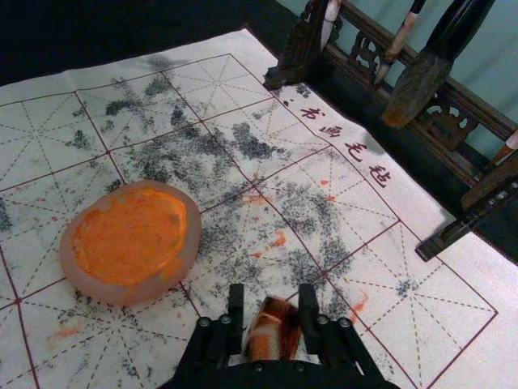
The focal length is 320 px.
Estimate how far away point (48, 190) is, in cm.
26.6
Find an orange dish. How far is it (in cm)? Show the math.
Position in the image: (130, 244)
Edge pixels: (75, 287), (193, 201)
Apparent size = √((193 − 75)² + (287 − 201)²) = 146 px
Real size ≈ 10.2 cm
Depth = focal length × real size / apparent size = 320 × 10.2 / 146 = 22.4 cm
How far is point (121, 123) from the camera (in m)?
0.322
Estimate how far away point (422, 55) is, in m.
0.235
